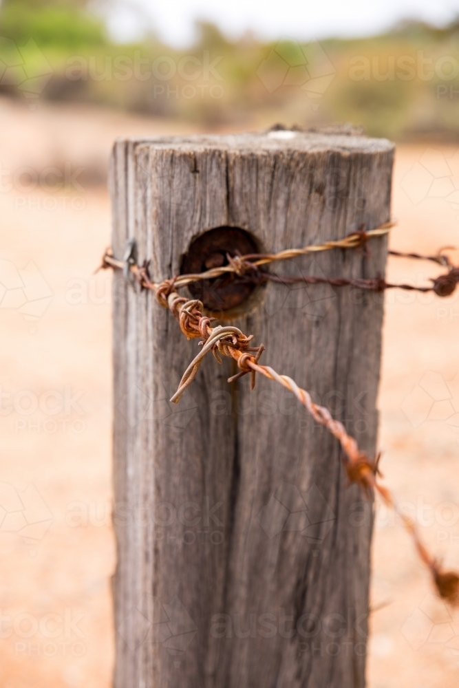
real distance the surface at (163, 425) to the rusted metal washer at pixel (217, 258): 9.9 cm
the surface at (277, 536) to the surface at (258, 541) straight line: 1.2 cm
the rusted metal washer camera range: 56.8 cm
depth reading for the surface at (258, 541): 61.0 cm
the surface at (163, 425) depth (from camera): 58.9 cm
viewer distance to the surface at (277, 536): 61.2 cm
